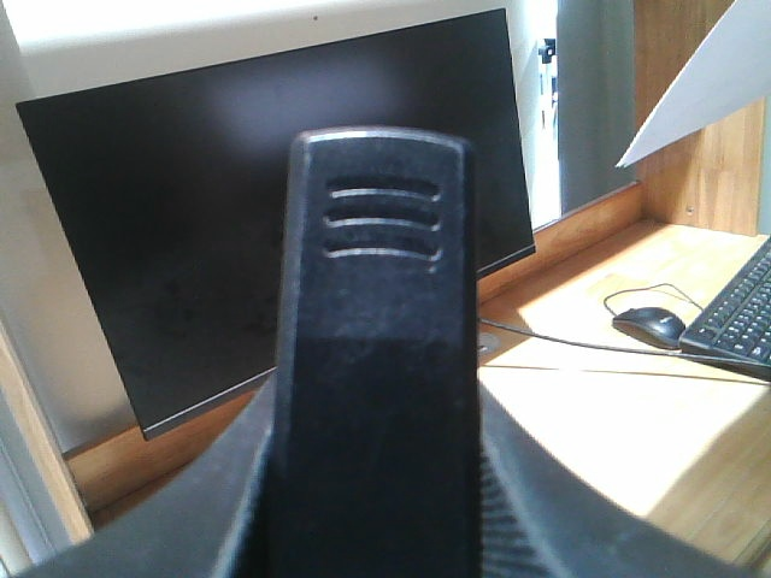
Q: In this image, is the mouse narrower than 3cm? Answer in JSON.
A: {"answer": false}
Q: So how far is the mouse from the stapler, in cm? Round it. Answer in JSON.
A: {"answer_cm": 80}
Q: Measure the mouse for me, longest side. Report lengths in cm. Round it. Answer in JSON.
A: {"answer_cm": 9}
Q: Please tell me whether the mouse or the stapler is farther from the camera. Answer in JSON.
A: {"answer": "mouse"}
